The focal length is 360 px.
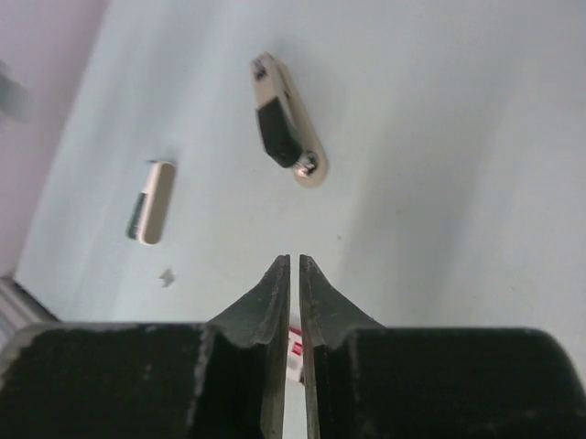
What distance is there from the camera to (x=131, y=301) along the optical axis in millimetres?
461

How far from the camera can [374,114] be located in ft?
1.089

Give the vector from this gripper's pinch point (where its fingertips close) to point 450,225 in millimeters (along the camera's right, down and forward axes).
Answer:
(121, -14, 131)

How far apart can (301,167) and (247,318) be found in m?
0.276

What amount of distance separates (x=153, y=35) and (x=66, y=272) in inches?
15.47

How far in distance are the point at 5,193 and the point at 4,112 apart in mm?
137

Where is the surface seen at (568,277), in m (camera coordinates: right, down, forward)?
(0.181, 0.037, 0.236)

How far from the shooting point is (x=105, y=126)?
570 mm

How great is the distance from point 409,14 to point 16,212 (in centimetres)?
71.1

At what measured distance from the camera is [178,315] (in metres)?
0.414

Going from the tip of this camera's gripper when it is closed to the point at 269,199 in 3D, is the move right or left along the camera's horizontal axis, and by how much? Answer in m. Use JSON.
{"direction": "left", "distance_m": 0.028}

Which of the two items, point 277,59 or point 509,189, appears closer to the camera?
point 509,189

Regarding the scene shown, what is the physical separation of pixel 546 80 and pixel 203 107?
14.30 inches

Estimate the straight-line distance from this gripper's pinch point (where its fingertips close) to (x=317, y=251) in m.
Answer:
0.189

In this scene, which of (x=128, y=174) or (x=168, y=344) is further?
(x=128, y=174)

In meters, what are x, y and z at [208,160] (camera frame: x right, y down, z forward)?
(-0.108, -0.075, 0.434)

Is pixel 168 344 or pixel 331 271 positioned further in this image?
pixel 331 271

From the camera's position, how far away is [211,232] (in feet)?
1.344

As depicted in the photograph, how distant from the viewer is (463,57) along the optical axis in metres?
0.299

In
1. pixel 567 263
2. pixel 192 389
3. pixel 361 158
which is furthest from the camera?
pixel 361 158

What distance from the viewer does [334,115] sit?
354 mm

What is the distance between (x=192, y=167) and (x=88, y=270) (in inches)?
9.41

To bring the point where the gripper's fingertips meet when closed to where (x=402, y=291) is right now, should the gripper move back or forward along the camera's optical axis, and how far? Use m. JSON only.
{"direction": "forward", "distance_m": 0.141}

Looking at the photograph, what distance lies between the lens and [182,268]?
0.423m

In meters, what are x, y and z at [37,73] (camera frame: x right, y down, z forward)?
(-0.452, -0.259, 0.617)

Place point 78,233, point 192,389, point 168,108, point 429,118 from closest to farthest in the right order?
point 192,389, point 429,118, point 168,108, point 78,233

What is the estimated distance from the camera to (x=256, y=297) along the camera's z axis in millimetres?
97
